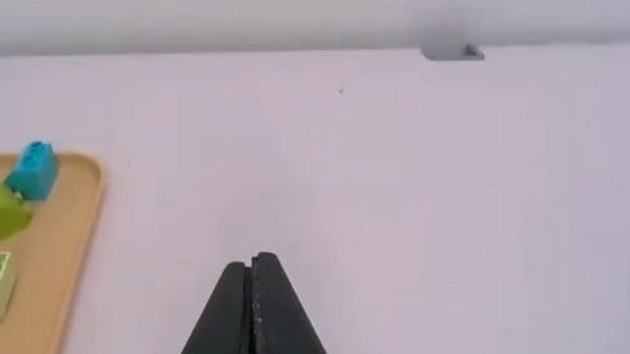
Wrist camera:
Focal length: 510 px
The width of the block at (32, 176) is 1.2 inches.
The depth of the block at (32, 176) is 14.1 inches.
